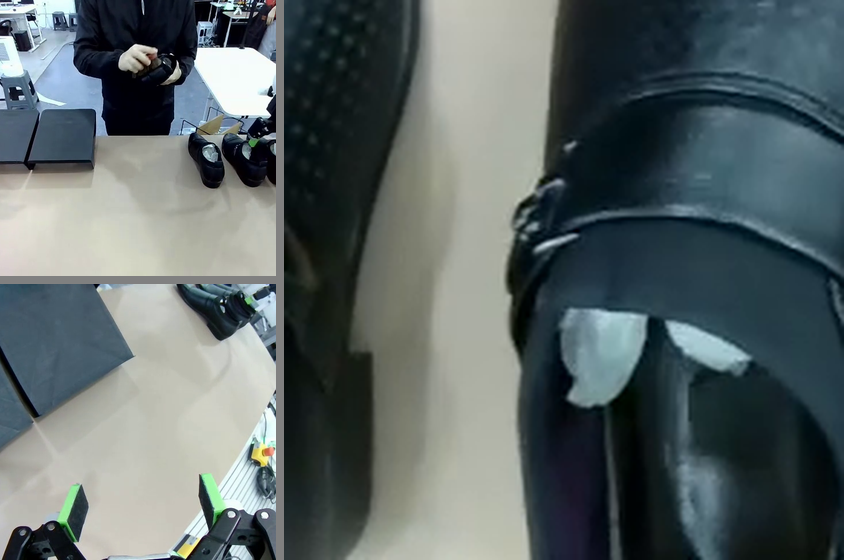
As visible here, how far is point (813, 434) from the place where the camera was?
0.179 m

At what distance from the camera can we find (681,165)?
0.169 metres

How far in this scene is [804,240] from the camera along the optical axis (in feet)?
0.540

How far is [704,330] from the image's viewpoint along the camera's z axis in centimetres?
16.6

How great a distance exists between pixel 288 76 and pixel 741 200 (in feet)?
0.379

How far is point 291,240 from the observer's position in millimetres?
227

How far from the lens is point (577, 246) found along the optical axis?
0.174 m

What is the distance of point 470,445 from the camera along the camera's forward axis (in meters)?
0.292

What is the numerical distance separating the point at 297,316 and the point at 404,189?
0.061 meters

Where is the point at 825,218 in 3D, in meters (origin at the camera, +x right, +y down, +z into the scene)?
(0.042, -0.010, 0.167)

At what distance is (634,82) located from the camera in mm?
186

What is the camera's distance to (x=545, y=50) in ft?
0.860

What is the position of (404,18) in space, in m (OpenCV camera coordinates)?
(-0.042, -0.065, 0.260)

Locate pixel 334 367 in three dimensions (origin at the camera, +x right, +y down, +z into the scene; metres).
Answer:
(-0.058, 0.021, 0.261)

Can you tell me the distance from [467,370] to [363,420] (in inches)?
1.30
